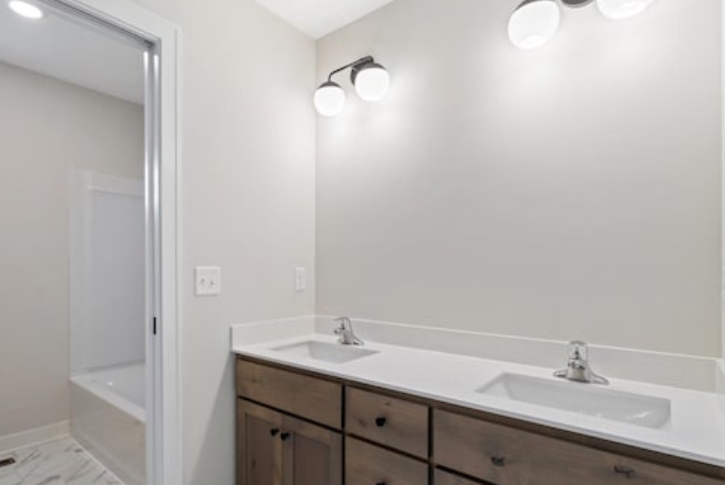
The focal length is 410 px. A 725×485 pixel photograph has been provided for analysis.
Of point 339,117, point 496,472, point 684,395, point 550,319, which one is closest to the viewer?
point 496,472

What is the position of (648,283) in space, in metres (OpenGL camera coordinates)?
(0.92, -0.14, -1.44)

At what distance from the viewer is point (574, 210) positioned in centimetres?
158

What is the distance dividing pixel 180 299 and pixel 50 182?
183 centimetres

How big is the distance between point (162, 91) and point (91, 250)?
1.85 metres

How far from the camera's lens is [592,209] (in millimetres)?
1547

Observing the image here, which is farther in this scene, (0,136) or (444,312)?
(0,136)

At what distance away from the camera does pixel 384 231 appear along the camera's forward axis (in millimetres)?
2041

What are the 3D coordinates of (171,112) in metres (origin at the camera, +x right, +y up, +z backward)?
(-0.78, 0.52, -1.60)

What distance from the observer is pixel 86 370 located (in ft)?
8.84

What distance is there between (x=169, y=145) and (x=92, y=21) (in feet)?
1.60

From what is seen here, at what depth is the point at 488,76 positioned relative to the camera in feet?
5.84

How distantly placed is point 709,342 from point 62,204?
11.3 ft

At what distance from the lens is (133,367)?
2955mm

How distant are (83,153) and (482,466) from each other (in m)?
3.14

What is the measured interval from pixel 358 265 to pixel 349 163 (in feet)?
1.76

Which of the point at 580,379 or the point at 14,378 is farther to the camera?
the point at 14,378

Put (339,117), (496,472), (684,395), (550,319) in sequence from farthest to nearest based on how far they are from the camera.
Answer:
1. (339,117)
2. (550,319)
3. (684,395)
4. (496,472)

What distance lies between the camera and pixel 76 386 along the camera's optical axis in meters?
2.51

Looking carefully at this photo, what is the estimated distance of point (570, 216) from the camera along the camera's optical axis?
1.59m

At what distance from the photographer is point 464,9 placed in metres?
1.86

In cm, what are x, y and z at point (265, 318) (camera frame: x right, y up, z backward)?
(-49, -38, -198)

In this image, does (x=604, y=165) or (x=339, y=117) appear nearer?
(x=604, y=165)
